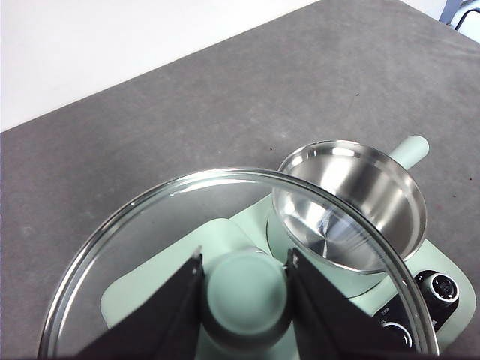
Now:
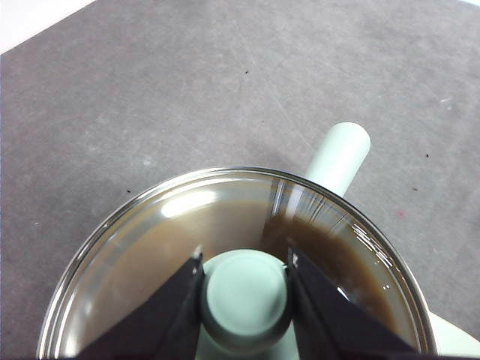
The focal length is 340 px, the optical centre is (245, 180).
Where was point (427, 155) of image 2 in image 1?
[470, 179]
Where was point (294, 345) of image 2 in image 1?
moved
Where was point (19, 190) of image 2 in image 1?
[211, 132]
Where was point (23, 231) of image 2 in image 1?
[212, 154]
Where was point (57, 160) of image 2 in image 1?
[232, 121]
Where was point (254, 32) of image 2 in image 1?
[369, 68]
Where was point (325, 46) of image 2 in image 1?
[418, 89]
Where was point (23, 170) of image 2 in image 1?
[214, 122]
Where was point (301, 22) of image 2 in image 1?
[406, 68]
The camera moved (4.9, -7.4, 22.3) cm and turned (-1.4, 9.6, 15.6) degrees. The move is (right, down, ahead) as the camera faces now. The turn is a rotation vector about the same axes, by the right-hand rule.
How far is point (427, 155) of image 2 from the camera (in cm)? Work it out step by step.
In image 1: (470, 179)
Lens distortion: small
Corrected for the turn = (470, 179) rotated by (1.4, -9.6, -15.6) degrees = (388, 123)
Shift in x = 388 - 427 = -39 px
Pixels from centre = 388 - 245 = 143 px
Depth = (focal length · move right - pixels from centre · move ahead) / shift = (340 · 4.9 - 143 · 22.3) / (-39) = (1666 - 3188.9) / (-39) = -1522.9 / (-39) = 39.0 cm
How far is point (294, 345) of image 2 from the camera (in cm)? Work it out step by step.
In image 1: it moved, so can't triangulate
Depth by eye ≈ 11.5 cm
